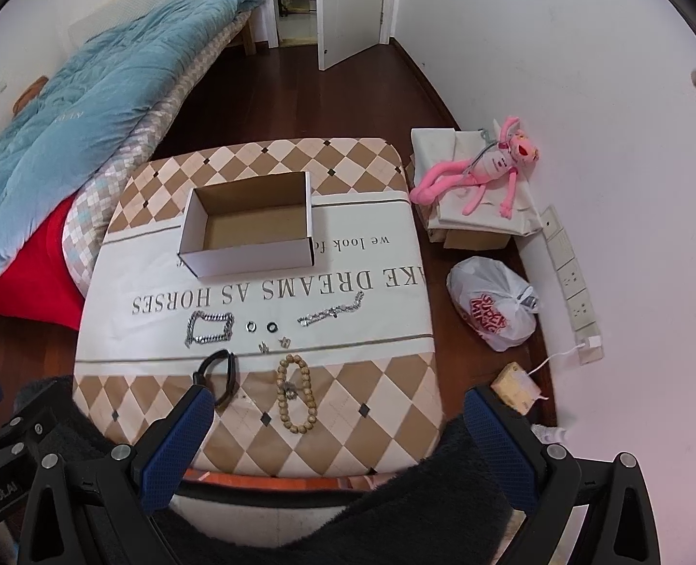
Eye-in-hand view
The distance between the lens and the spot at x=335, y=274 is 16 inches.
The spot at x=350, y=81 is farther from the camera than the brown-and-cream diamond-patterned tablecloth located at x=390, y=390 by 44 inches.
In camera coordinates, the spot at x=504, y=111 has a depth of 32 inches.
